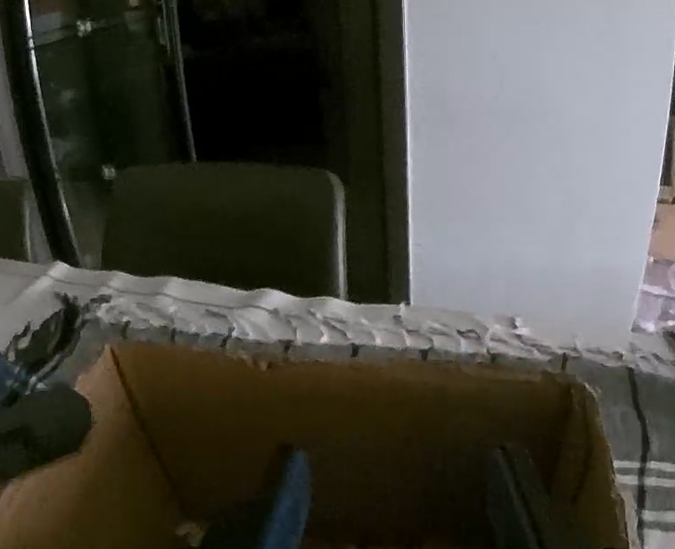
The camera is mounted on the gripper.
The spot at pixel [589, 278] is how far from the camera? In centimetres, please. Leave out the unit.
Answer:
124.4
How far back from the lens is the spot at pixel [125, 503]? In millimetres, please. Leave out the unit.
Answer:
265
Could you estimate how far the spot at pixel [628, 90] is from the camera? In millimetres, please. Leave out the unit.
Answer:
1010
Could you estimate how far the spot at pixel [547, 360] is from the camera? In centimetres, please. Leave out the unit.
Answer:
44.9
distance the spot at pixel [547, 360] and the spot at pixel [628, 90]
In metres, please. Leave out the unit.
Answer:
0.851
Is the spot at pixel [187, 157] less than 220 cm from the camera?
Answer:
Yep
